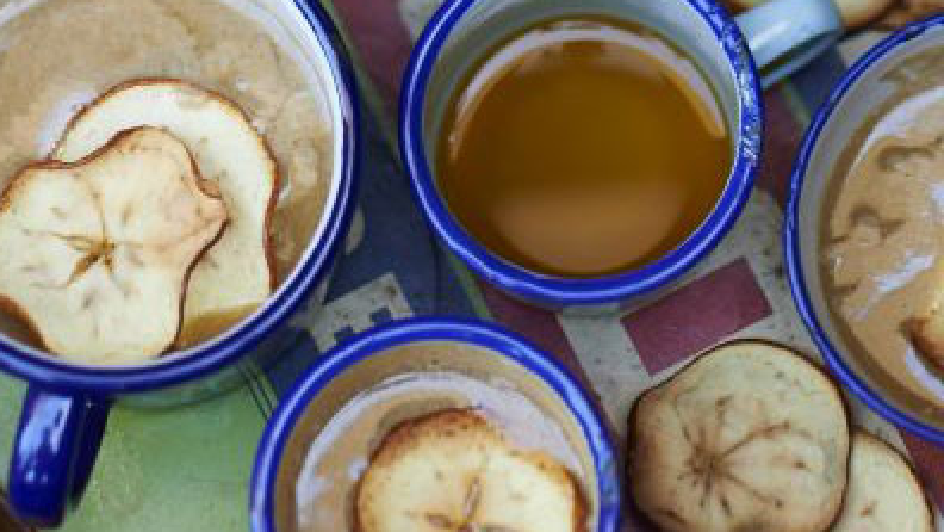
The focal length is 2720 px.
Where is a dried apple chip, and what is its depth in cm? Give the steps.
Location: (220, 168)
Edge pixels: (144, 79), (263, 299)
Size in pixels = sqrt((263 - 144)^2 + (299 - 79)^2) = 250 px
Real size: about 5.1 cm
Depth = focal length * real size / size in pixels = 2720 * 5.1 / 250 = 55.5 cm
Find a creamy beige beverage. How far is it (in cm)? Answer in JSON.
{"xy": [89, 60], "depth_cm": 56.8}
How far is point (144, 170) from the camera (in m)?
0.552
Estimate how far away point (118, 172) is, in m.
0.553
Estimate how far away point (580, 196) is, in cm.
58.2
